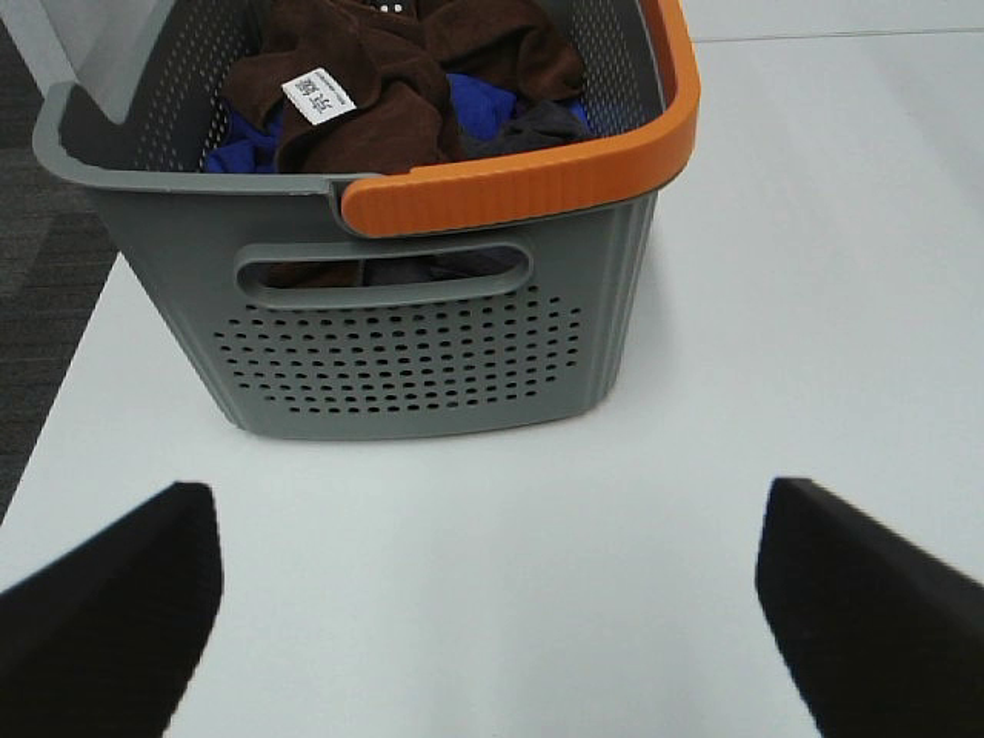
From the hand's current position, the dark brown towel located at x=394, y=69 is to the left.
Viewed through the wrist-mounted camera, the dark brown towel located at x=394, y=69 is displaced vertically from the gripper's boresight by 60 mm up.
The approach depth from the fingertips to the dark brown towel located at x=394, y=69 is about 360 mm.
